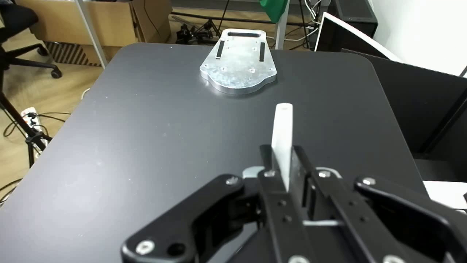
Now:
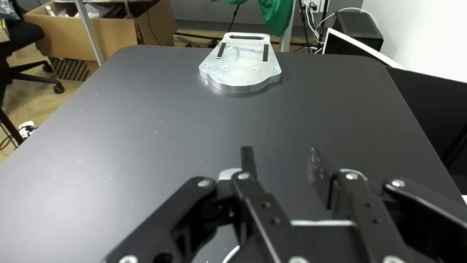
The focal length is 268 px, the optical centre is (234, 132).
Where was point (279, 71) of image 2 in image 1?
[275, 72]
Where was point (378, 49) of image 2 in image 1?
[372, 34]
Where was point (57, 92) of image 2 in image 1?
[55, 77]
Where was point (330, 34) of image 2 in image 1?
[325, 18]
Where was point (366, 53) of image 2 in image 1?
[359, 42]
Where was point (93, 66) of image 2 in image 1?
[90, 50]
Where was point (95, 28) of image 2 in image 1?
[89, 13]
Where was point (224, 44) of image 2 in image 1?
[222, 42]
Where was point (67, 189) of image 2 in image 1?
[92, 190]
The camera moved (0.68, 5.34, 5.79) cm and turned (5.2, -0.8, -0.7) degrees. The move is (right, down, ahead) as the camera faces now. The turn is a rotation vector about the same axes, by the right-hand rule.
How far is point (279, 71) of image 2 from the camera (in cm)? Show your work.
Match in image 1: (275, 72)
Lens distortion: small
With the camera's turn undone = (275, 72) rotated by (-5.2, 0.8, 0.7) degrees = (279, 98)
Shift in y = 98 - 71 = 27 px
Pixels from centre = 98 - 132 = -34 px
Depth = (focal length * move down - pixels from centre * move ahead) / shift = (268 * 5.34 - (-34) * 5.79) / 27 = (1431.12 - (-196.86)) / 27 = 1627.98 / 27 = 60.3 cm
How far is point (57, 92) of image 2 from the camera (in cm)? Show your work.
Match in image 1: (55, 77)
Lens distortion: small
With the camera's turn undone = (55, 77) rotated by (-5.2, 0.8, 0.7) degrees = (63, 100)
Shift in y = 100 - 92 = 8 px, too small to triangulate
Estimated depth ~ 200.3 cm
